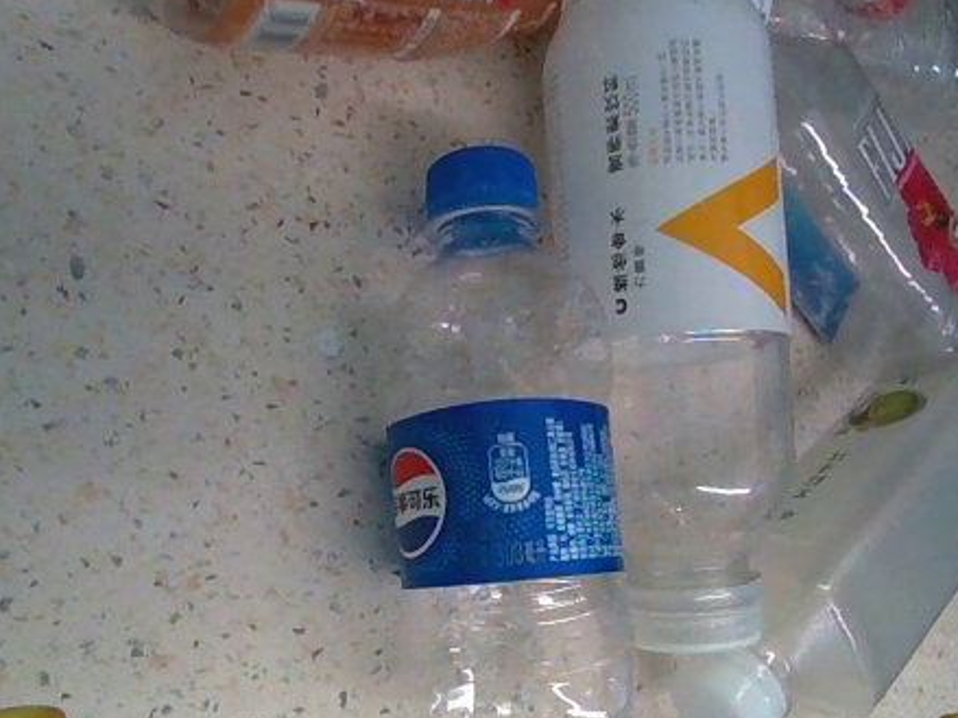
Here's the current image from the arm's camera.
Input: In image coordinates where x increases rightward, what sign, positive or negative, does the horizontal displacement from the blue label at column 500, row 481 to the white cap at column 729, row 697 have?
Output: positive
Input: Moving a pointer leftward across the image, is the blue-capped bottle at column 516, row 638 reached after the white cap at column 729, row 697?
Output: yes
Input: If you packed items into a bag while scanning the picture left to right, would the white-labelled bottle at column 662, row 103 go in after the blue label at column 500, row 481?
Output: yes
